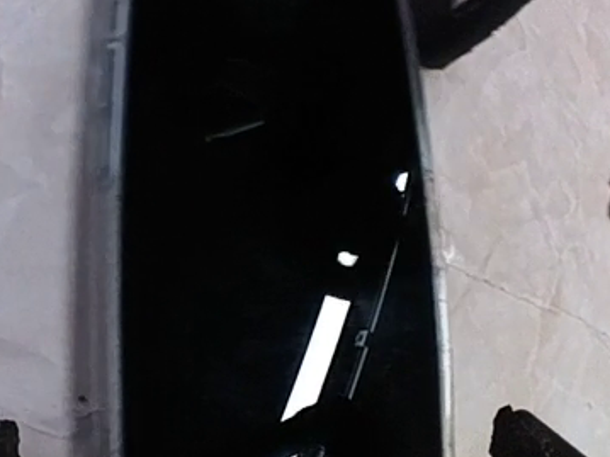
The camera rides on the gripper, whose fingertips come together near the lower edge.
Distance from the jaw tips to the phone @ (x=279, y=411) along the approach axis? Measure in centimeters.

1.7 centimeters

